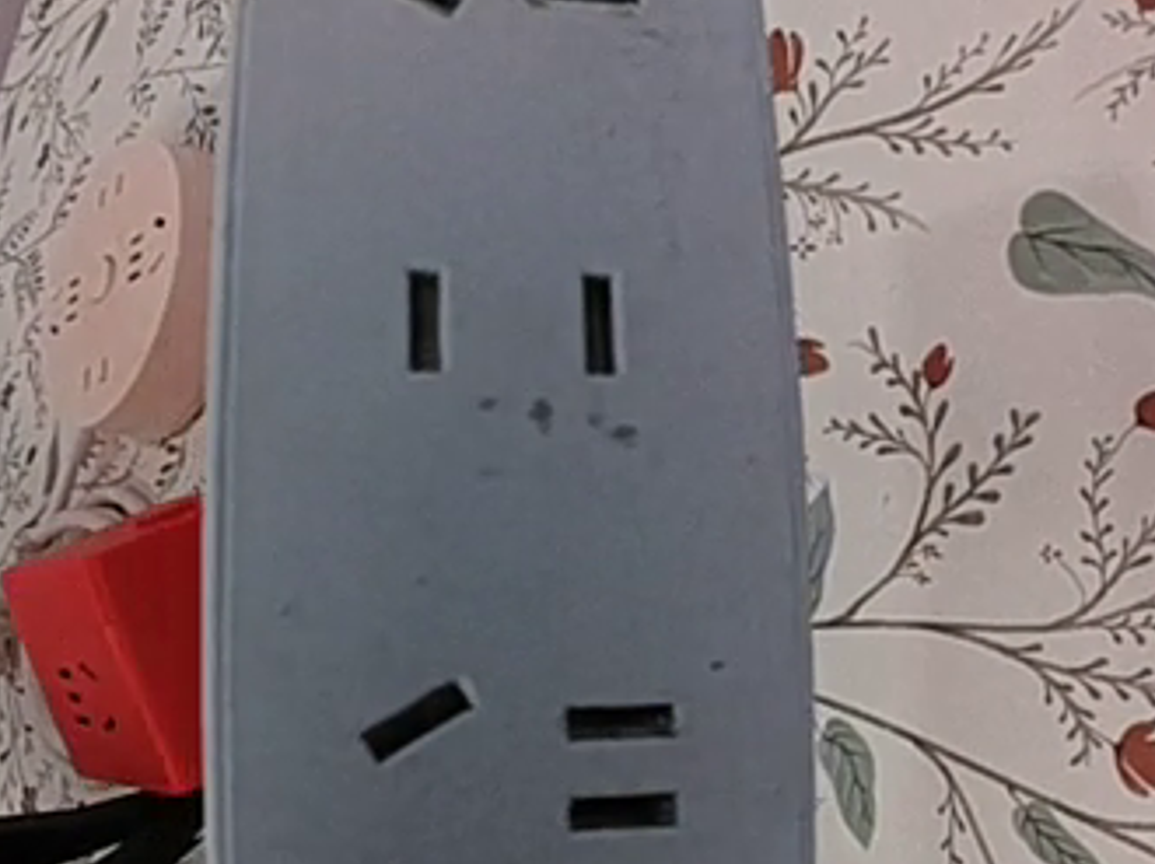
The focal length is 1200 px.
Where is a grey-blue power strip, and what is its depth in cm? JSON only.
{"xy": [512, 673], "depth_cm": 8.4}
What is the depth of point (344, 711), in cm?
8.2
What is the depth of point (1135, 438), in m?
0.174
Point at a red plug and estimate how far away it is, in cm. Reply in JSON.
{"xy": [106, 617], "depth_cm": 26.6}
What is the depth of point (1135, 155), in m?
0.176
